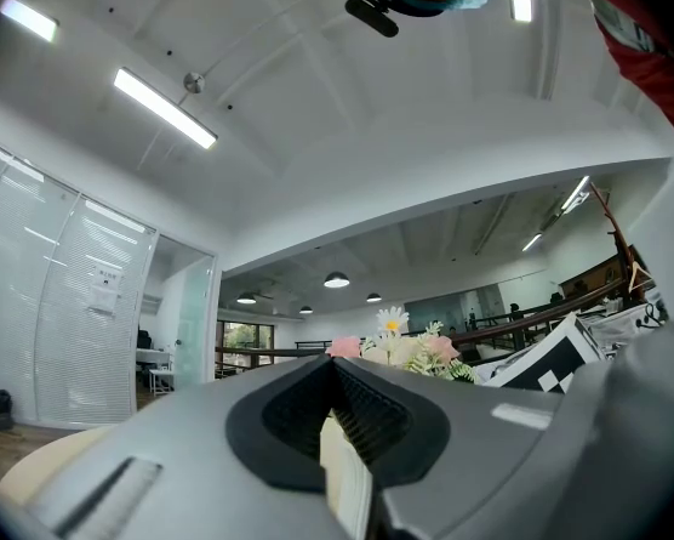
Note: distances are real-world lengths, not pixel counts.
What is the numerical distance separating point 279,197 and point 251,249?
0.893 m

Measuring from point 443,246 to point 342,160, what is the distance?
499.4 cm

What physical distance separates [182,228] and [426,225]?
17.483 feet

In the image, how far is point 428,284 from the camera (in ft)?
21.892

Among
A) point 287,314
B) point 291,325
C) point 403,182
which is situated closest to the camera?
point 403,182

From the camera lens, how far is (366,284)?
7542 mm

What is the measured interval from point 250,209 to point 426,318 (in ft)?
22.544

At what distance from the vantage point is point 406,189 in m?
1.703

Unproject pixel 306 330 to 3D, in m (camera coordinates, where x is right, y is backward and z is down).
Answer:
(-1.382, -7.944, 2.746)

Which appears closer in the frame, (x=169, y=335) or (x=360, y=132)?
(x=360, y=132)

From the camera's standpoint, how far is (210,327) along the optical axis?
2.225 m

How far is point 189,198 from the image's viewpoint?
2.241m

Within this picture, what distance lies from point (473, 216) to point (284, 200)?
4870 mm

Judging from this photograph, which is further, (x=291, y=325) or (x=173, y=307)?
(x=291, y=325)

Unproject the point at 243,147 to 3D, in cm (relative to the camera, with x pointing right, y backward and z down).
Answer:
(-136.8, -219.4, -180.8)

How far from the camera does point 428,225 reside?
4.623 m

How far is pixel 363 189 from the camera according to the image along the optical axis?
6.342 feet

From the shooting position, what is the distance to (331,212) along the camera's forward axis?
2.033 metres

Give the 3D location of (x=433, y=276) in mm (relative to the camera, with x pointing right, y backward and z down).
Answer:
(3750, -6684, 241)

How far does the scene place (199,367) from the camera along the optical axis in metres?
2.018

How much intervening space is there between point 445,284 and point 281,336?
23.920ft

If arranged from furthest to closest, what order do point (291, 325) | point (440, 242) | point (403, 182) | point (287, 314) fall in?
point (291, 325) > point (287, 314) > point (440, 242) > point (403, 182)

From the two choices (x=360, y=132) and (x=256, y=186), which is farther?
(x=256, y=186)
